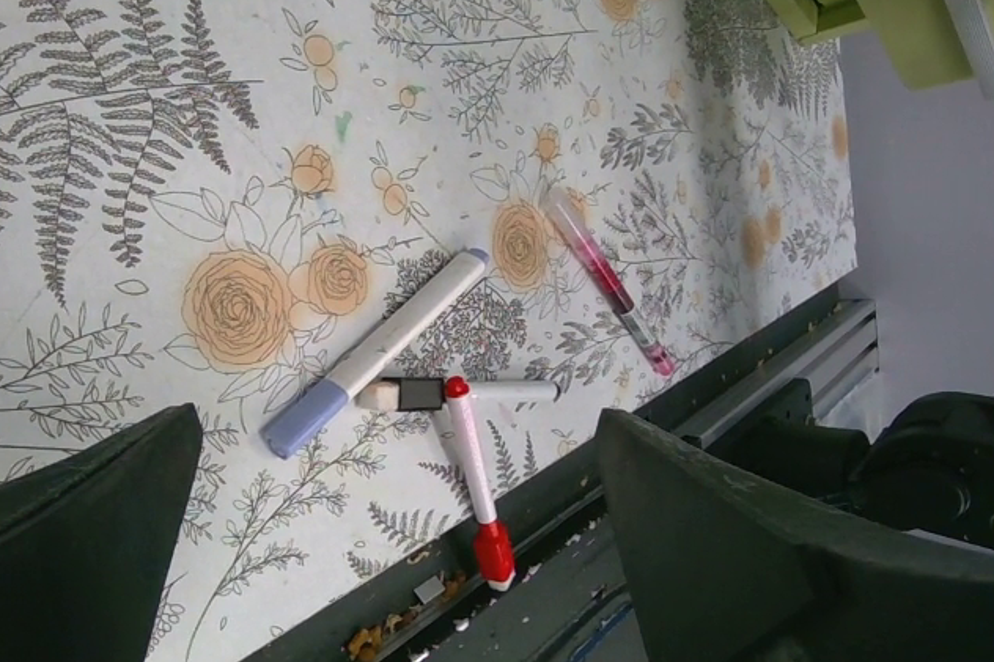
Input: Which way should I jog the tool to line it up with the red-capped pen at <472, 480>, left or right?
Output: right
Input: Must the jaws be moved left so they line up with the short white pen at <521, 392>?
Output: no
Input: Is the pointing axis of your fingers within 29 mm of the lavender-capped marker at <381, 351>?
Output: no
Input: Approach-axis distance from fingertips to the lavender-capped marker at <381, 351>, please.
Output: 75 mm
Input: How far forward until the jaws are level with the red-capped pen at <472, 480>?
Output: 56 mm
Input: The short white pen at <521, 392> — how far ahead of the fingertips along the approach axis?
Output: 97 mm
